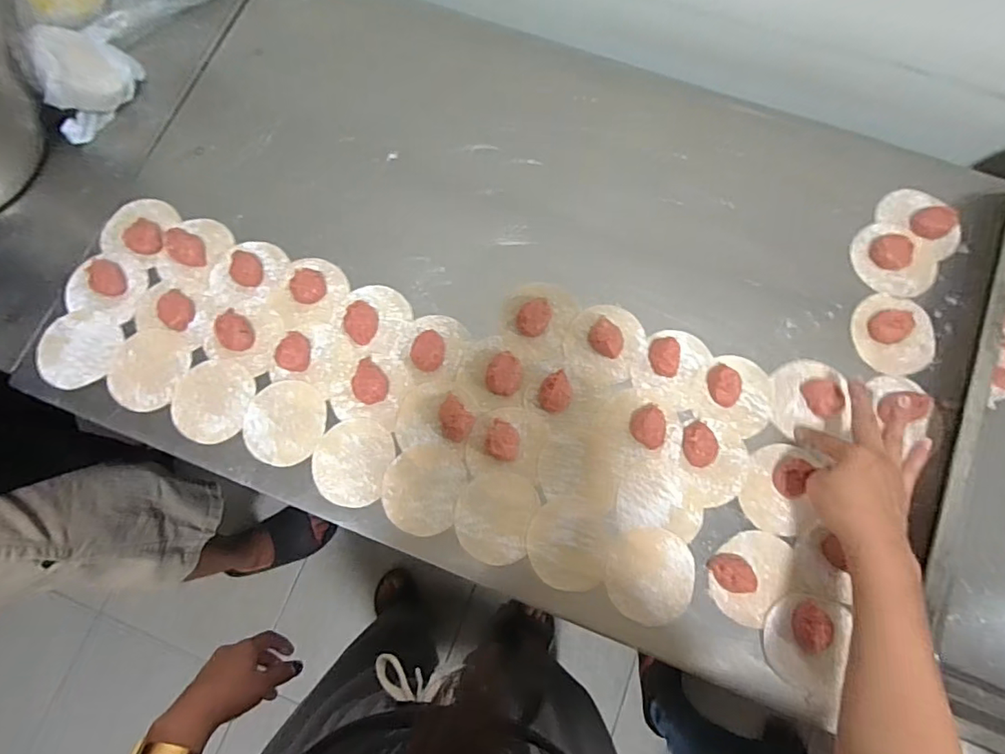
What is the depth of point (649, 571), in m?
0.496
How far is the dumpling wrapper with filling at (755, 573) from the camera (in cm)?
48.9
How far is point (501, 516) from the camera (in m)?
0.510
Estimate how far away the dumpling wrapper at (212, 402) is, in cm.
54.6
